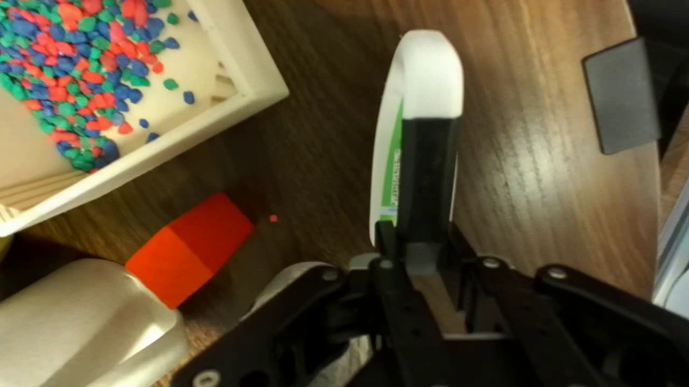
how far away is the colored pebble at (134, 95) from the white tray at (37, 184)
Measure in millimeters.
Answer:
The 3D distance between the white tray at (37, 184) and the colored pebble at (134, 95) comes to 62 mm.
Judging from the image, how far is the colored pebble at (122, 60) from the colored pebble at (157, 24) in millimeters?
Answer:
The Euclidean distance from the colored pebble at (122, 60) to the colored pebble at (157, 24) measures 26 mm.
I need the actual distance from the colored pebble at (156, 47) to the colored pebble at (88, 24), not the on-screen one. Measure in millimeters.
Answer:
The Euclidean distance from the colored pebble at (156, 47) to the colored pebble at (88, 24) measures 30 mm.
